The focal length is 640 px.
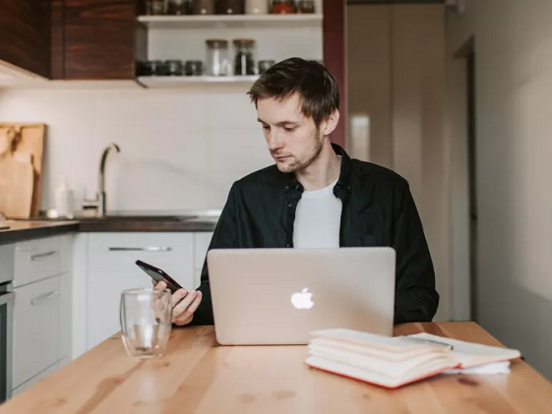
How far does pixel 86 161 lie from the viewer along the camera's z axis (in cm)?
349

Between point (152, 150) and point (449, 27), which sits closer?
point (152, 150)

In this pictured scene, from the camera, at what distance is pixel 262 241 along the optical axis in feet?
6.41

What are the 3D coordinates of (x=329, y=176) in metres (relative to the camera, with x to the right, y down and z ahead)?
(0.16, -0.09, 1.98)

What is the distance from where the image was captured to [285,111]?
70.3 inches

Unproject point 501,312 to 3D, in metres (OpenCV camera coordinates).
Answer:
(1.18, 0.55, 3.36)

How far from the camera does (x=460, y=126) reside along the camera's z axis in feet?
15.5

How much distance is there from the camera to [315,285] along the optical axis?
1145 mm

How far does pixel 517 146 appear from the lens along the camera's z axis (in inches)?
119

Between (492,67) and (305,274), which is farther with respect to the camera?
(492,67)

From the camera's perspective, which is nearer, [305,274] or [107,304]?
[305,274]

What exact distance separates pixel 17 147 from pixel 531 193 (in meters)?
2.59

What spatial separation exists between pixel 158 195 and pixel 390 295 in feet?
8.10

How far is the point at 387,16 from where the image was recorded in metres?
5.14

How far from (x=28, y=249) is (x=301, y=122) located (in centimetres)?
138

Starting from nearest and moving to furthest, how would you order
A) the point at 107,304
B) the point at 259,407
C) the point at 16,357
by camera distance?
the point at 259,407 → the point at 16,357 → the point at 107,304

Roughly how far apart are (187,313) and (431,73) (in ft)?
13.9

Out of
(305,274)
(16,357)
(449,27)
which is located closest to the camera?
(305,274)

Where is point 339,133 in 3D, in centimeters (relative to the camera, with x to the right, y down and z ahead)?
(32, -37, 322)

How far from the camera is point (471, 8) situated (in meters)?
4.05

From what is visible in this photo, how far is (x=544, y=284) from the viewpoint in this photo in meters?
2.66

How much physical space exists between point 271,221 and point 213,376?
0.95 metres

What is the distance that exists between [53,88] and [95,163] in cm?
47
